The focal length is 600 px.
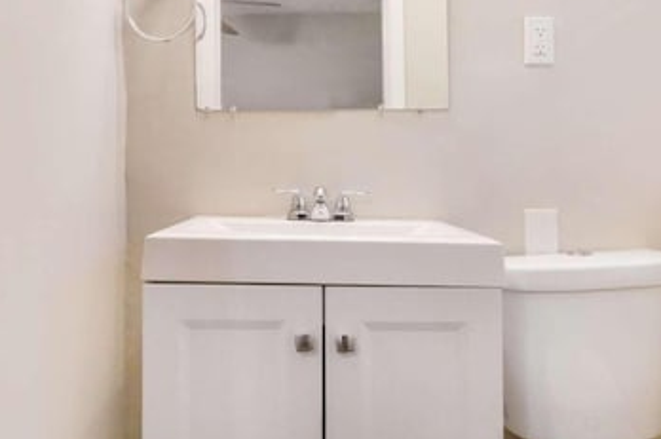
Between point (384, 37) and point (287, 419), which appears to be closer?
point (287, 419)

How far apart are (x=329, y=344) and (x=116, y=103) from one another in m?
0.75

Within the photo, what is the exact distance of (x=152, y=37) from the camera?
1.39 m

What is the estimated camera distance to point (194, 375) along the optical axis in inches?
41.9

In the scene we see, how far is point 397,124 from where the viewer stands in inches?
57.1

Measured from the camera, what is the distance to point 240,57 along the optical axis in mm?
1423

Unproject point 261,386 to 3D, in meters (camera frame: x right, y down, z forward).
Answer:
(-0.13, 0.30, 1.07)

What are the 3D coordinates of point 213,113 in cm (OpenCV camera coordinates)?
(-29, -26, 143)

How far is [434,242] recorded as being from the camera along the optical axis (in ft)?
3.47

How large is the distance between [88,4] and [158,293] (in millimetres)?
606

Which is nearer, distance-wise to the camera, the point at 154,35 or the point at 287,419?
the point at 287,419

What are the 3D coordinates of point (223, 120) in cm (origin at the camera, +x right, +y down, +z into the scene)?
(-26, -24, 143)

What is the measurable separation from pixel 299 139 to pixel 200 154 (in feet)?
0.80

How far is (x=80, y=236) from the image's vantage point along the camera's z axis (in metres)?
1.14

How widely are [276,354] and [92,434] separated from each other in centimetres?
46

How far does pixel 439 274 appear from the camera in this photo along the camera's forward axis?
1.06 metres

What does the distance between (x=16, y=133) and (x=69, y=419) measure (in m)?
0.54

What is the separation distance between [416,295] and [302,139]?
21.6 inches

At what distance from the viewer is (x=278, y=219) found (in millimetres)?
1440

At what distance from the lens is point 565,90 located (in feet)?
4.80
